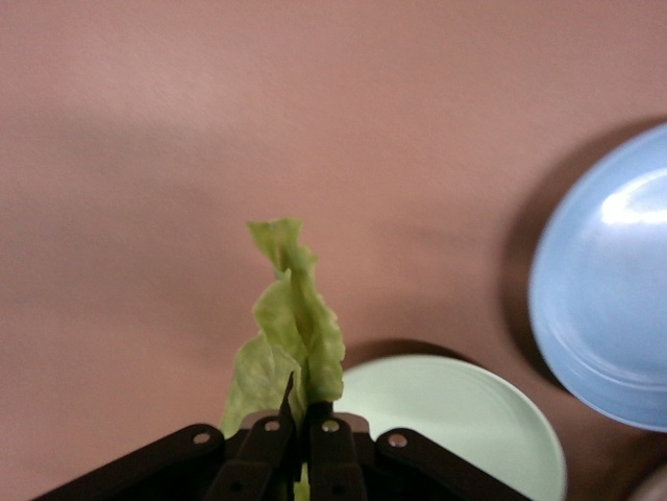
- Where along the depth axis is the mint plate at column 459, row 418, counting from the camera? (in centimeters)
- 29.2 cm
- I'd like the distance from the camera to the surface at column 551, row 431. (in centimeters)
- 27.7 cm
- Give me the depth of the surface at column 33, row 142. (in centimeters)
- 28.2 cm
